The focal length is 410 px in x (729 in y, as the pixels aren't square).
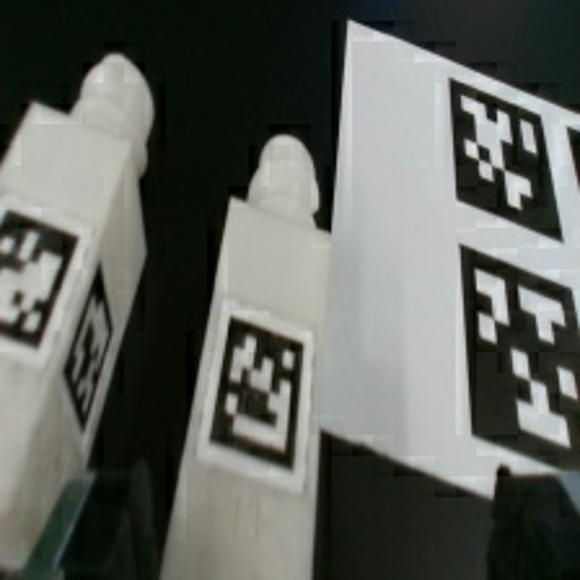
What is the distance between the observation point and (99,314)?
0.114 m

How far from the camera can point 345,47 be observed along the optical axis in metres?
0.204

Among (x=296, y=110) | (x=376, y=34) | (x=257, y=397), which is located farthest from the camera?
(x=376, y=34)

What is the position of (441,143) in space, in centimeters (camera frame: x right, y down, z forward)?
(6.8, -3.7, 19.0)

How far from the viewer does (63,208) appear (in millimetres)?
110

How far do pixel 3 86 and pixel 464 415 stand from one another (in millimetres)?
189

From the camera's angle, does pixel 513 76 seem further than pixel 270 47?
Yes

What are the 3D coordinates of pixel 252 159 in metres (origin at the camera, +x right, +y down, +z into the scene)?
(-0.017, -0.029, 0.169)

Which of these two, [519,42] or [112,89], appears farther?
[519,42]

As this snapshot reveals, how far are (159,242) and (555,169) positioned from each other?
0.593ft

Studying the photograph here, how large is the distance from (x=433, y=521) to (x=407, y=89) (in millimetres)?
120

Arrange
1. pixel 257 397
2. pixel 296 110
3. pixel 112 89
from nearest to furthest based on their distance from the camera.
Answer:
pixel 257 397 → pixel 112 89 → pixel 296 110

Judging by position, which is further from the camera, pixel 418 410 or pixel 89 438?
pixel 418 410

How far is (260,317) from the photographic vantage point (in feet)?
0.352

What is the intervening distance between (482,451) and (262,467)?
8.3 cm

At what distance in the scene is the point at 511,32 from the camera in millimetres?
232

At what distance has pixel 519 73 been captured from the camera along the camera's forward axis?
219mm

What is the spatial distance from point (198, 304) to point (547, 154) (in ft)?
0.559

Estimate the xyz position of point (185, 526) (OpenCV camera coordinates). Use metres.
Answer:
(-0.023, 0.029, 0.087)

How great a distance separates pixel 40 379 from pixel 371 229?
4.60 inches

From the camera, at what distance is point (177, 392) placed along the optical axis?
0.129m

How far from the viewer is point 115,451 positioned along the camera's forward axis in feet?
0.392

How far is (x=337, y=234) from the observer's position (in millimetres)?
161
